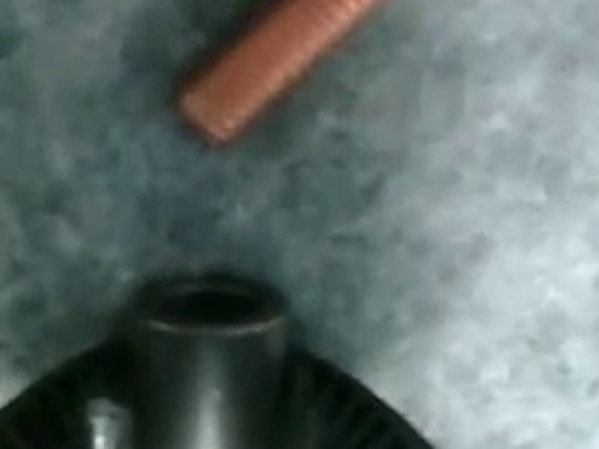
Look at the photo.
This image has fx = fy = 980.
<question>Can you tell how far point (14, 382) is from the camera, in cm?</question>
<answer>Estimated at 12 centimetres.</answer>
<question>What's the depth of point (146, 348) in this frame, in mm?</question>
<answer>Roughly 108 millimetres.</answer>
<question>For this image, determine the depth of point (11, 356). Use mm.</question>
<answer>Point (11, 356) sits about 123 millimetres away.</answer>
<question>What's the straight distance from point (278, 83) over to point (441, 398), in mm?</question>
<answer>Looks like 48 millimetres.</answer>
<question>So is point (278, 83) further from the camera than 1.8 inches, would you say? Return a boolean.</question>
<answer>True</answer>
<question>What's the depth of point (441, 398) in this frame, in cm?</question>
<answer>I'd say 13 centimetres.</answer>
